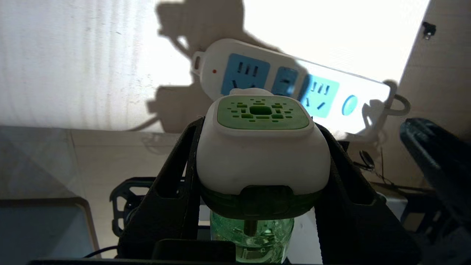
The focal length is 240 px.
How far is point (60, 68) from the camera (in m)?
0.213
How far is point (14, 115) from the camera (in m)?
0.228
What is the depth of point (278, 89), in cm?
21.3
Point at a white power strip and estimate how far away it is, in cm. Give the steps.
Location: (346, 99)
Edges: (192, 62), (385, 118)
Span in the image = sqrt((385 - 192)^2 + (118 - 62)^2) = 201 px
Real span: about 20.1 cm
Depth = focal length * real span / span in the image = 240 * 20.1 / 201 = 24.0 cm
